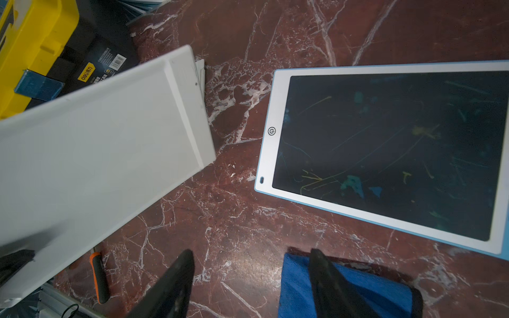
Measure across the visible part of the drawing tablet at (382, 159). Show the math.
Physical size ≈ 19.0 cm
Endpoints: (382, 65), (382, 225)
Apparent size = 225 - 65 = 160 px
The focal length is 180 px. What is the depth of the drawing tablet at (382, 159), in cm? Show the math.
Distance from the camera = focal length * physical size / apparent size = 180 * 19.0 / 160 = 21.4 cm
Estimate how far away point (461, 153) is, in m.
0.196
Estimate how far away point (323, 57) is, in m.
0.270
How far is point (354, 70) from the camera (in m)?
0.248
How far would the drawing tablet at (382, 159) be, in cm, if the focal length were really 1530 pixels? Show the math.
Distance from the camera = focal length * physical size / apparent size = 1530 * 19.0 / 160 = 181.7 cm
